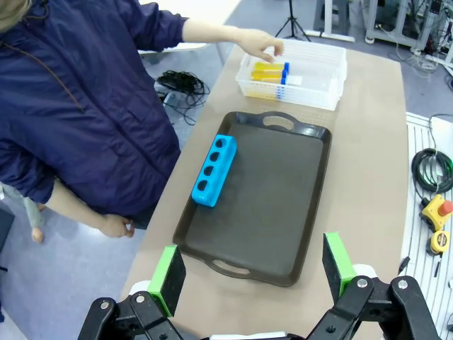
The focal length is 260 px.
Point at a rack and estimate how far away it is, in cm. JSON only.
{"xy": [214, 171], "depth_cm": 57.6}
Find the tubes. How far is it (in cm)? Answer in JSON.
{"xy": [271, 75], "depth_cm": 71.9}
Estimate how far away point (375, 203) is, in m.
0.526
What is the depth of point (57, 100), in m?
0.436
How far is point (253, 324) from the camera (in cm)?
47.0
